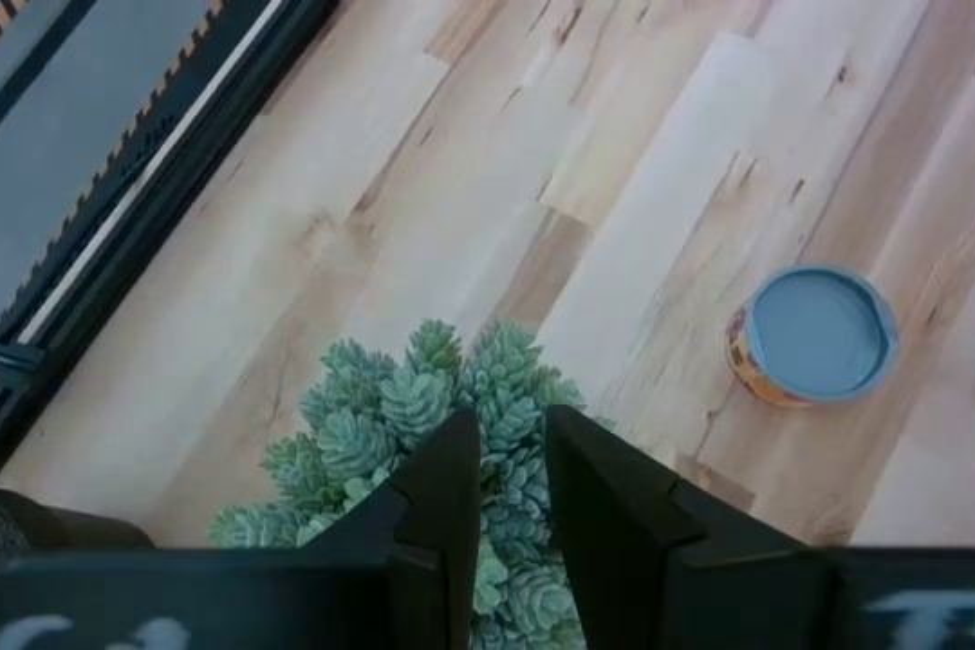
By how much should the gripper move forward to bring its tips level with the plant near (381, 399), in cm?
6.7cm
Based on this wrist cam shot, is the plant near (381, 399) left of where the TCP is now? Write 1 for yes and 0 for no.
1
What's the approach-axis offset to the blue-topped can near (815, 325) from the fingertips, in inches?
6.3in
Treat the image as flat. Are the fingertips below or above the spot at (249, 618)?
above
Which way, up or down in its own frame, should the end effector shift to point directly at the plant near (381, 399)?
down
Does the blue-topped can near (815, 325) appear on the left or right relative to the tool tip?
right
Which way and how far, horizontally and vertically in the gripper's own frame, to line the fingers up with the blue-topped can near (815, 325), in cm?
right by 15.7cm; down by 3.5cm
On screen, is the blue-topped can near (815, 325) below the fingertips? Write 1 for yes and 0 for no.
0
